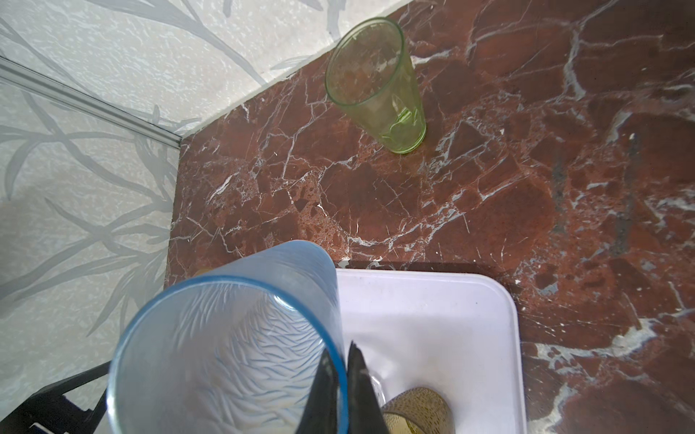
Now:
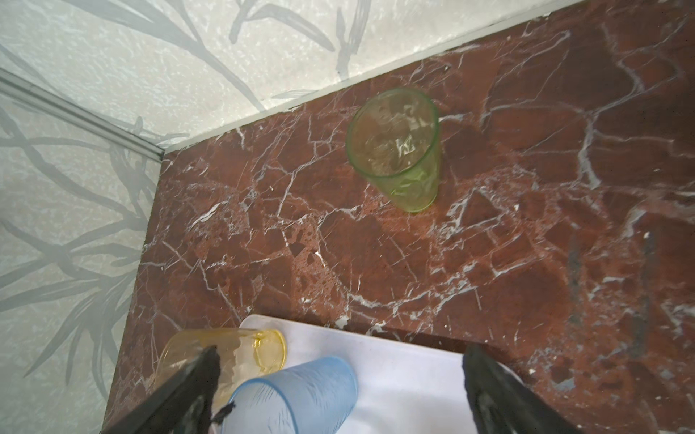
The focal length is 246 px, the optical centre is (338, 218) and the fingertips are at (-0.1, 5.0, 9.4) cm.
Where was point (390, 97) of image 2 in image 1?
[361, 29]
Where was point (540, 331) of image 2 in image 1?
[525, 244]
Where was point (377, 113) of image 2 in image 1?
[351, 47]
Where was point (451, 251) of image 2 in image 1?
[441, 183]
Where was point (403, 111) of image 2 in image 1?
[375, 41]
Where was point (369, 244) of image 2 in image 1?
[365, 189]
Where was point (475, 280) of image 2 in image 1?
[463, 207]
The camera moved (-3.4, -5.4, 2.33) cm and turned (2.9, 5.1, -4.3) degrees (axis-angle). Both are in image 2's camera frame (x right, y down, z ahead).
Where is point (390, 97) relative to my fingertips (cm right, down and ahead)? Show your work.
In image 1: (361, 29)
Lens distortion: small, but non-square pixels can throw off triangulation
Depth ≈ 22.7 cm
Right of the camera ≈ 4.8 cm
Down from the camera ≈ -10.6 cm
From the fingertips = (right, down, depth) - fingertips = (4.8, -10.6, 22.7) - (-0.1, 5.0, 9.4) = (4.9, -15.6, 13.3) cm
Is that point where the fingertips would close? no
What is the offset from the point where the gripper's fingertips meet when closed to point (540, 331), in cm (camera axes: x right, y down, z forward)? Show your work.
In image 1: (525, 244)
Lens distortion: small, but non-square pixels can throw off triangulation
Depth ≈ 24.5 cm
Right of the camera ≈ 20.3 cm
Down from the camera ≈ 10.6 cm
From the fingertips = (right, down, depth) - fingertips = (20.3, 10.6, 24.5) - (-0.1, 5.0, 9.4) = (20.4, 5.6, 15.1) cm
Is that point where the fingertips would close? no
